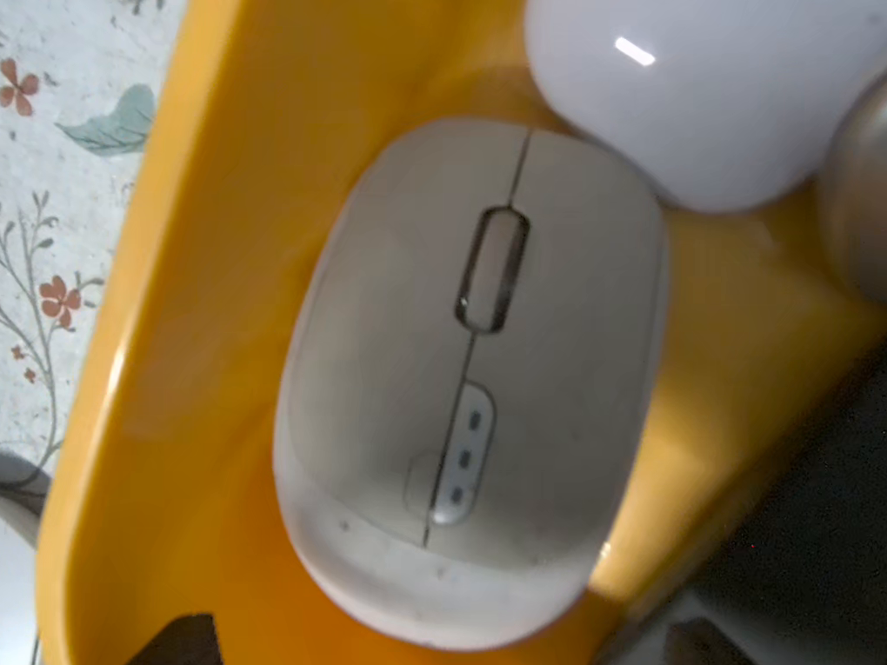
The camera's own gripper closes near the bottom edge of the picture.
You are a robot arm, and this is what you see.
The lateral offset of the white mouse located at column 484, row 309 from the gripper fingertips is 0.2 in to the right.
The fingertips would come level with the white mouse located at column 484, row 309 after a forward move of 0.7 in.
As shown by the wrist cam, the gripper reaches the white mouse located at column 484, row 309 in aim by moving up.
